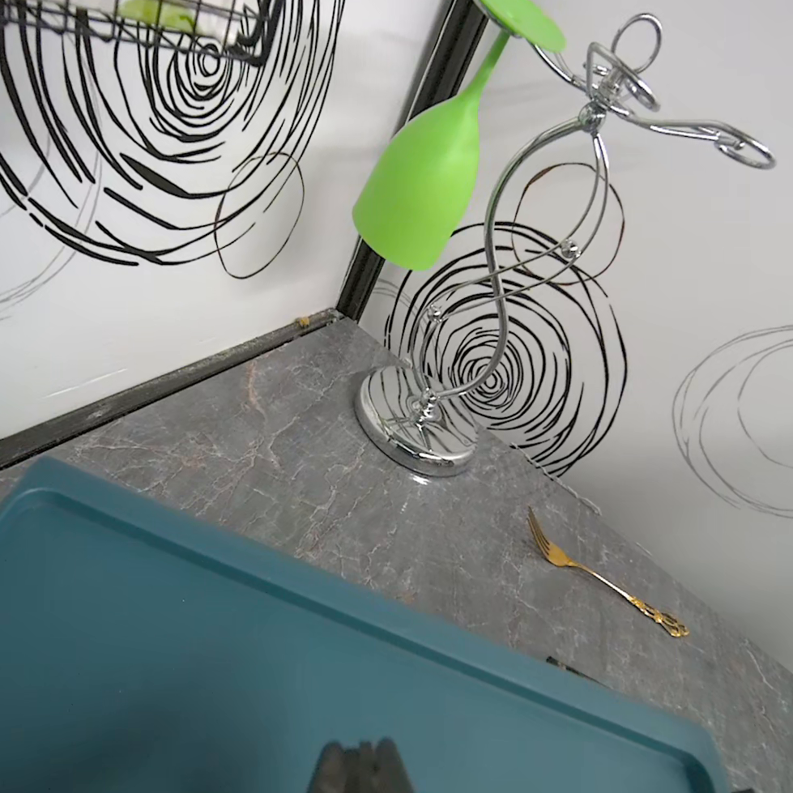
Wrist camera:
Operator: what sideways move puts the gripper in line with the blue tray seen at [56, 768] (inches)? Format: JSON Count right as positive.
Robot: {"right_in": -2.2}
